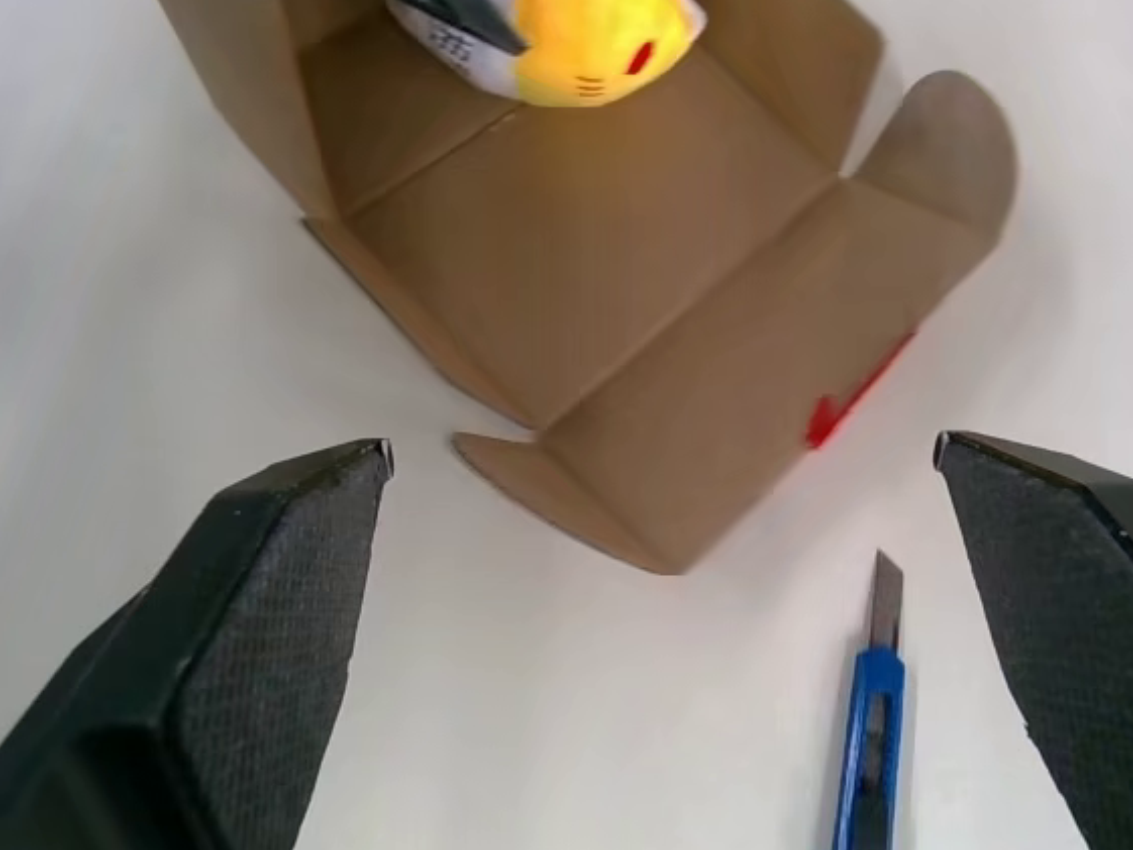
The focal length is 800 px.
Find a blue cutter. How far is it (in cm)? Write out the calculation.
Location: (871, 762)
Opposite edges: (850, 716), (900, 722)
Apparent size = sqrt((900 - 850)^2 + (722 - 716)^2) = 50 px
Actual size ≈ 1.3 cm
Depth = focal length * actual size / apparent size = 800 * 1.3 / 50 = 20.8 cm
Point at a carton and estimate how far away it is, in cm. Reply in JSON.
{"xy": [655, 277], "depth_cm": 25.7}
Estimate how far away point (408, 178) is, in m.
0.257
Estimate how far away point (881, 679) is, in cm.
20.6
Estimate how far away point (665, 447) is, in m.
0.231
